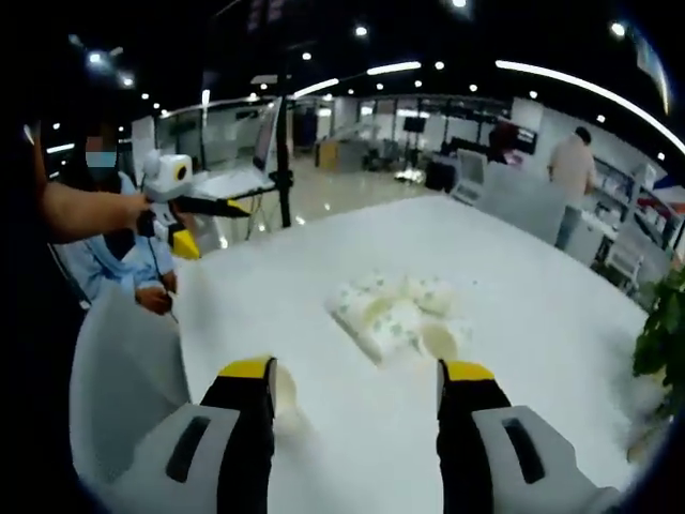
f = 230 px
Input: Given the point at (533, 223) and the point at (286, 433), return the one farther from the camera.
Output: the point at (533, 223)
Input: What distance separates the point at (352, 403) from the camera?
Output: 10.1 inches
Input: Roughly how far is the point at (382, 393) from the point at (286, 433) in the actual scene?
Output: 5.5 inches
Input: What's the depth to the point at (277, 433)?
Output: 8.2 inches
Input: Which is farther from the spot the photo was taken from, the point at (367, 337) or the point at (470, 276)?
Output: the point at (470, 276)
Input: What's the as-the-crow-flies distance from the point at (367, 337) to the point at (470, 276)?
Output: 13.6 inches
Input: Estimate the camera's range to the point at (382, 393).
Output: 10.6 inches
